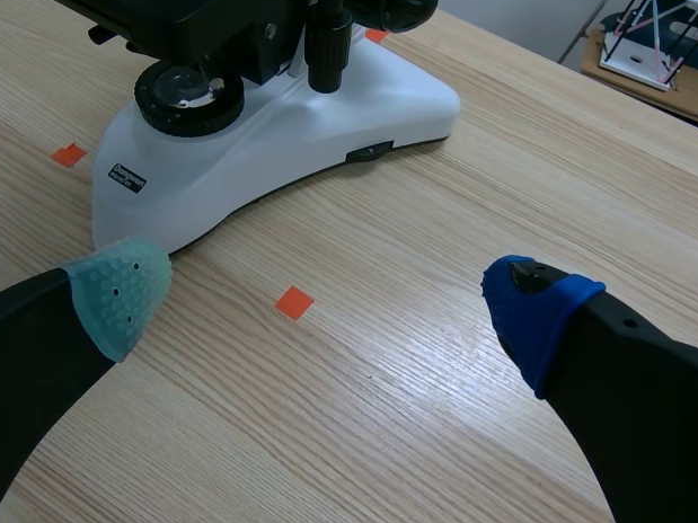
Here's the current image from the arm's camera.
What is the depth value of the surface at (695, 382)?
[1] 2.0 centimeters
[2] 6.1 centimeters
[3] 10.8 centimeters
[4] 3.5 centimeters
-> [2] 6.1 centimeters
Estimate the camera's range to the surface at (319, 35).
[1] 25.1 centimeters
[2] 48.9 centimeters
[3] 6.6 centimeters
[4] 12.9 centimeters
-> [1] 25.1 centimeters
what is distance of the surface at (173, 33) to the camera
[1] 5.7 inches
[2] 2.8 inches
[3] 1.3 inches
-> [1] 5.7 inches
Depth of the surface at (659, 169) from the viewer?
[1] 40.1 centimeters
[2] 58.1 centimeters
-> [1] 40.1 centimeters
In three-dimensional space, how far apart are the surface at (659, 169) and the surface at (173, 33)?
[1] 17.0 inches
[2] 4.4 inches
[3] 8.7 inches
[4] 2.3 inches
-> [1] 17.0 inches
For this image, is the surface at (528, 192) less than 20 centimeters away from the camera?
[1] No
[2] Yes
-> [1] No
